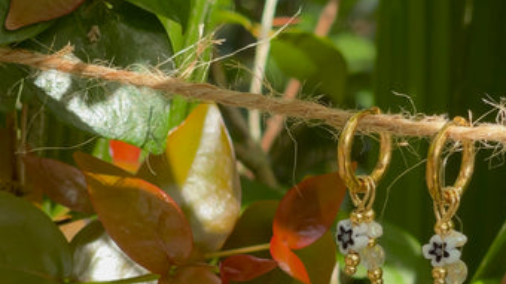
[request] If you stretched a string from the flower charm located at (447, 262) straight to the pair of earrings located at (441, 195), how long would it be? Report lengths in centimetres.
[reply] 1.3
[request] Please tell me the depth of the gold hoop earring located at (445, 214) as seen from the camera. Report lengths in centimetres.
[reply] 29.7
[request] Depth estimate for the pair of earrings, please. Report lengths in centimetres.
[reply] 29.5
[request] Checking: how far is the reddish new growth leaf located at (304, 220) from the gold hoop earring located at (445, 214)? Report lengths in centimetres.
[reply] 3.2
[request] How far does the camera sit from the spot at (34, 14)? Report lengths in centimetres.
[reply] 30.5
